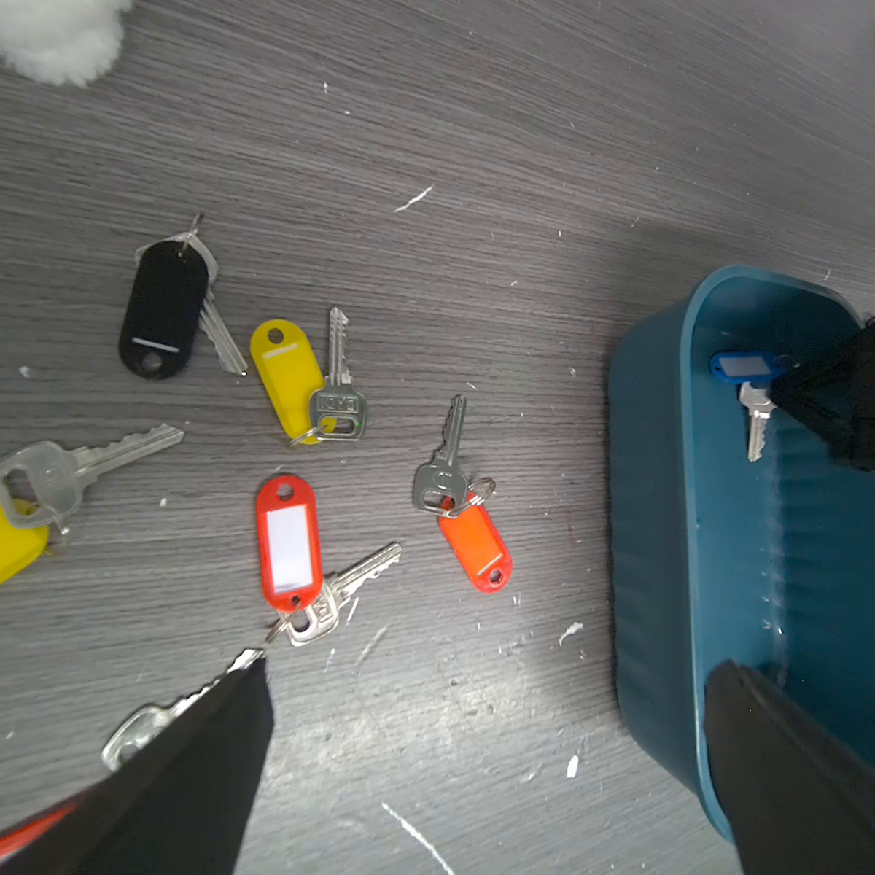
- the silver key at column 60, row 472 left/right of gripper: Left.
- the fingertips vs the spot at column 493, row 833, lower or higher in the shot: Higher.
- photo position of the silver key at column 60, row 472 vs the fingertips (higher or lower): Higher.
